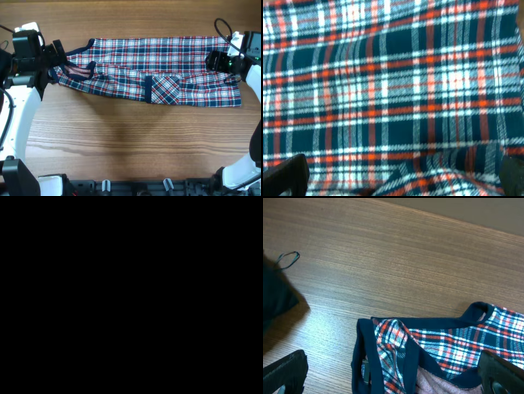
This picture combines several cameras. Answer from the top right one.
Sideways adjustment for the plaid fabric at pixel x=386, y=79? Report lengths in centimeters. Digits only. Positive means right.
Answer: -1.9
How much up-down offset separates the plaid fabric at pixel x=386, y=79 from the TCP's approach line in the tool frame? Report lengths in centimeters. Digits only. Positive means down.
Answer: -1.0
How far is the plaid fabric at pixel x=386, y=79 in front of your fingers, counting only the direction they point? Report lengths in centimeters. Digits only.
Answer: 8.6
